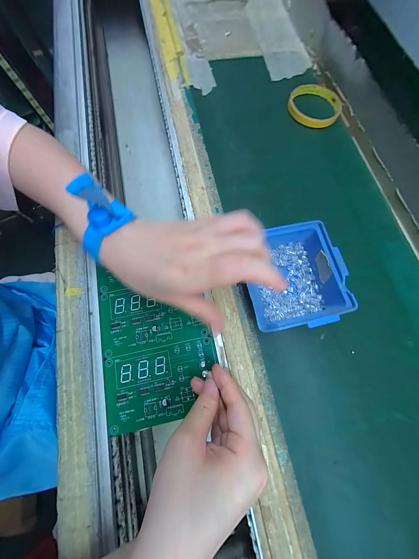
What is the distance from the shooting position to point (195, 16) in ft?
1.326

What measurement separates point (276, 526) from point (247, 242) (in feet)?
0.841

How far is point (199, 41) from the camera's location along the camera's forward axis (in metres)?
0.375

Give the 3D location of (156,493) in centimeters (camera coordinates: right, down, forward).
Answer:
(-3.3, 13.4, 12.4)

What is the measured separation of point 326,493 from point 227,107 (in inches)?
19.87

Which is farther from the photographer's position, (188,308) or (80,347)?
(80,347)

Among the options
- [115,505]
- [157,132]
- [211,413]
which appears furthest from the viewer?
[157,132]

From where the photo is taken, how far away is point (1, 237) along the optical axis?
865 millimetres

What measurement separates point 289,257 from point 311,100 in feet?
0.995

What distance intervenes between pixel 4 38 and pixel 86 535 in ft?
2.866

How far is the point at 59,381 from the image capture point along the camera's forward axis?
0.209 metres

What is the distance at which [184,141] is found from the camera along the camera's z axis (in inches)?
11.79

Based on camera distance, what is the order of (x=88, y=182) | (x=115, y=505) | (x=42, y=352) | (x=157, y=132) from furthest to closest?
(x=157, y=132) → (x=42, y=352) → (x=115, y=505) → (x=88, y=182)

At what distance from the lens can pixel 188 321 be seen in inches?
9.34

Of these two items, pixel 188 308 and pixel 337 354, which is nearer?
pixel 188 308

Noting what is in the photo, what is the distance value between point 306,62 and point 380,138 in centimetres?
22.1

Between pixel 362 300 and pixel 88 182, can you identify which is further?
pixel 362 300

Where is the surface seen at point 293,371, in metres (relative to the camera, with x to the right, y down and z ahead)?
(0.091, 0.100, 0.215)

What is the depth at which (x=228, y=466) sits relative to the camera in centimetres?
12.5

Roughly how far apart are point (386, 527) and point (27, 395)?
435mm

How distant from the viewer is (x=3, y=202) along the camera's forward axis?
24.6cm

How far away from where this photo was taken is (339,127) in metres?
0.310

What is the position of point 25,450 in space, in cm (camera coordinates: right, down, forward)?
(-25.6, 23.8, 27.5)
